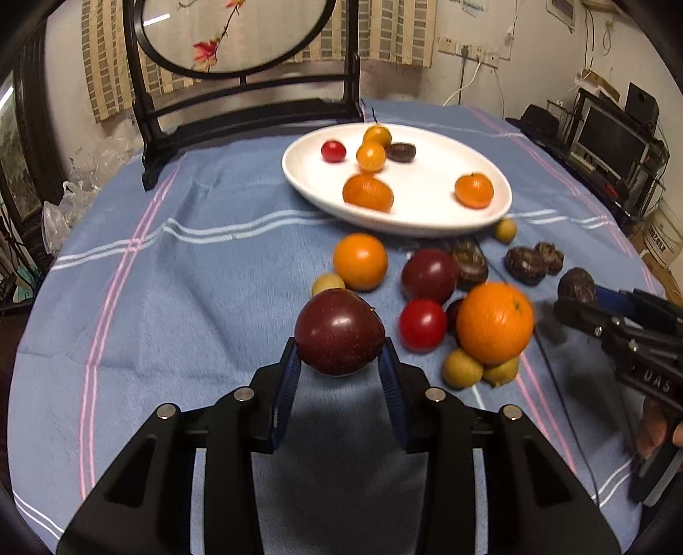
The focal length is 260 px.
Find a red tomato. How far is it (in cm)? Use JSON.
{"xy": [422, 324], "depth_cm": 14.3}
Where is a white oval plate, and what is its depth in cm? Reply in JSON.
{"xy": [431, 213], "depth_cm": 24.1}
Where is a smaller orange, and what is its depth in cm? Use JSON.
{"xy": [361, 261], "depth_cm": 16.9}
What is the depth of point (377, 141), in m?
0.31
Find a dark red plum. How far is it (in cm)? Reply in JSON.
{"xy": [339, 331], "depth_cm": 9.7}
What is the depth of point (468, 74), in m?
0.81
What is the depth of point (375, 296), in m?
0.18
